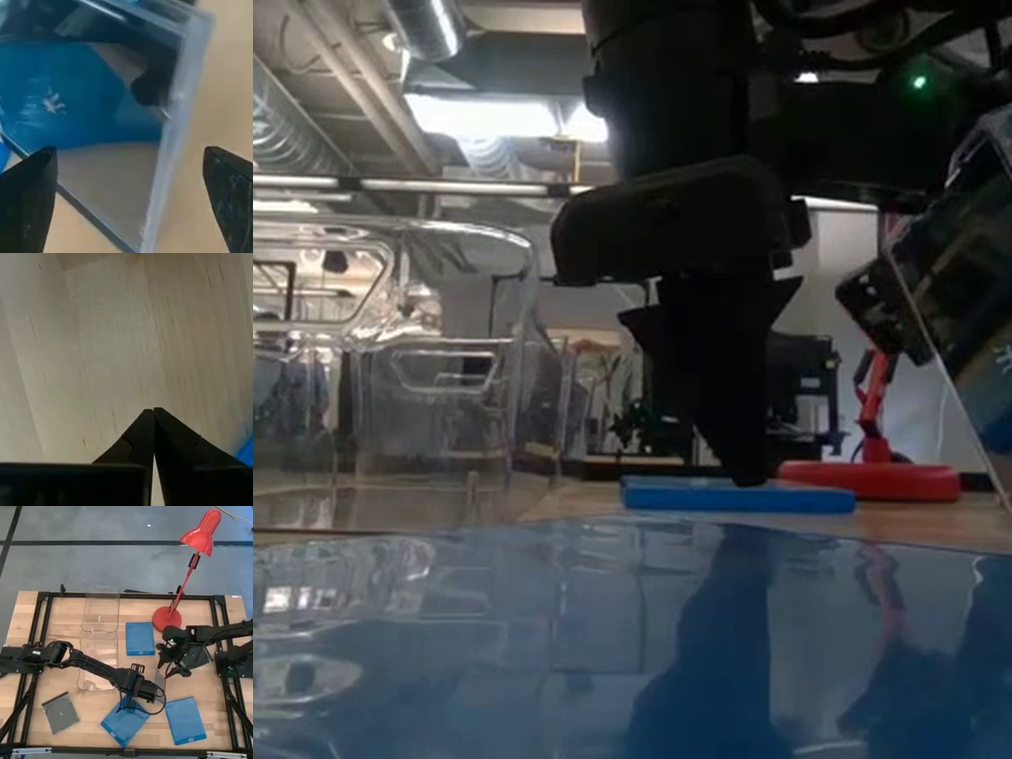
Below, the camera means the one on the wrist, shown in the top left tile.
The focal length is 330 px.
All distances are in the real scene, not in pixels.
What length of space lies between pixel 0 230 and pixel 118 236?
0.439 ft

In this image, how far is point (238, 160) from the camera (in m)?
0.102

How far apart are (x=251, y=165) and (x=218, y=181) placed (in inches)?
0.42

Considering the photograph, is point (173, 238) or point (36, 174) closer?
point (36, 174)

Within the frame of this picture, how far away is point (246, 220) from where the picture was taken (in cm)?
8.6

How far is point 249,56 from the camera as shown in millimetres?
215

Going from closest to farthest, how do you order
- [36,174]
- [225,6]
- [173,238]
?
1. [36,174]
2. [173,238]
3. [225,6]

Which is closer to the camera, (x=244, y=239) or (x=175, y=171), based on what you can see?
(x=244, y=239)

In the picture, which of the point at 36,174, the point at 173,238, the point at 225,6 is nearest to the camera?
the point at 36,174

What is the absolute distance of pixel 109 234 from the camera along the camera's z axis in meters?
0.188

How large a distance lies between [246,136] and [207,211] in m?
0.050

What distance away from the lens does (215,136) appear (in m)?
0.199

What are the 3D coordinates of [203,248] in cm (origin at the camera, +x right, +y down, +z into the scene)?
(4.0, 6.4, 17.6)

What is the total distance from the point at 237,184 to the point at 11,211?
0.192 ft

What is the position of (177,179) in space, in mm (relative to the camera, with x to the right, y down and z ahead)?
(29, 31, 193)

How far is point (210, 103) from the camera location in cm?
20.8

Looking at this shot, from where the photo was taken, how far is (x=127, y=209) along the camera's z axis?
0.189 m

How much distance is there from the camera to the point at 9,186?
7.6cm

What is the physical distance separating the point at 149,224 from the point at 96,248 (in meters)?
0.035

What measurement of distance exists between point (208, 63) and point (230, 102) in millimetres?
32

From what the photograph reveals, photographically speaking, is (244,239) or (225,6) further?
(225,6)

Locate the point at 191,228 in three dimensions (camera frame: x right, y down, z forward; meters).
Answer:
(0.035, 0.055, 0.181)

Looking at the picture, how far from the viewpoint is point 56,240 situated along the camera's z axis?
194 millimetres
